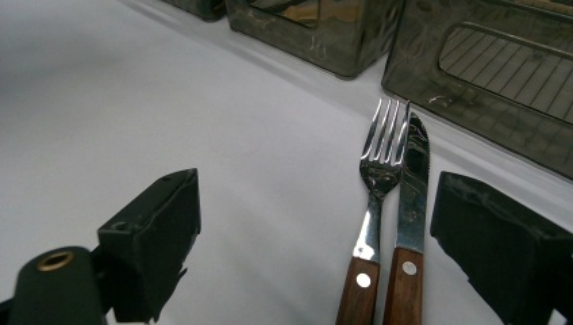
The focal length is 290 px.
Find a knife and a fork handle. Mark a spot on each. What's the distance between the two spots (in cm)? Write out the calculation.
Knife: at (403, 312), depth ≈ 11.7 cm
Fork handle: at (357, 308), depth ≈ 11.8 cm
Offset in the image plane ≈ 1.8 cm
Depth offset = 11.8 - 11.7 = 0.1 cm
Total distance = √(offset in the image plane² + depth offset²) = √(1.8² + 0.1²) = 1.8 cm
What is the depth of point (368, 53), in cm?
22.9
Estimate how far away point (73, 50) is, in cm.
28.1
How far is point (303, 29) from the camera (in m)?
0.231
